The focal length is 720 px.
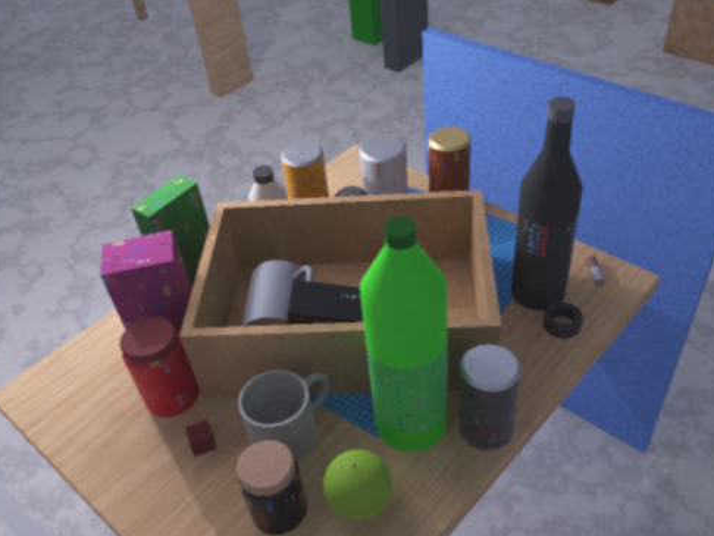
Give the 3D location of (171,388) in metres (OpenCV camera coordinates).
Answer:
(-0.229, 0.148, 0.885)

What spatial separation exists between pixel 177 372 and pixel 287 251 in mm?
288

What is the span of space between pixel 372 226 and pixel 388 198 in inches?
2.14

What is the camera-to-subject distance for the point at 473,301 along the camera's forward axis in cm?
102.4

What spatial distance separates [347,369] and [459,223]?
292 millimetres

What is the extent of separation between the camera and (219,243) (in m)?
1.011

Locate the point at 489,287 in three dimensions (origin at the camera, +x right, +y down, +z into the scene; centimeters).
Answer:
(16.1, 2.3, 87.8)

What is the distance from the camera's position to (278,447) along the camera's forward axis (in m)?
0.760

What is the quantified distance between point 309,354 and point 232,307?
0.224 metres

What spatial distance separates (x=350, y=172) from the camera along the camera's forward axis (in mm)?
1290

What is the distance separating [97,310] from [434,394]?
5.175 feet

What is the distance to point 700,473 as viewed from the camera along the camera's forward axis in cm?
157.3

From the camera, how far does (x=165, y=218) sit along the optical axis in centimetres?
100.2

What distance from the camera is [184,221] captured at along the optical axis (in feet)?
3.390

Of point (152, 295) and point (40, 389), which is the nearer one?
point (152, 295)

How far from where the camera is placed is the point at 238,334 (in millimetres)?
856

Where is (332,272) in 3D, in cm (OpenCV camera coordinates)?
(-3.7, 0.7, 109.5)

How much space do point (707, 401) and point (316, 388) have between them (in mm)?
1198

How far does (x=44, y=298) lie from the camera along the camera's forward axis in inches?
85.86
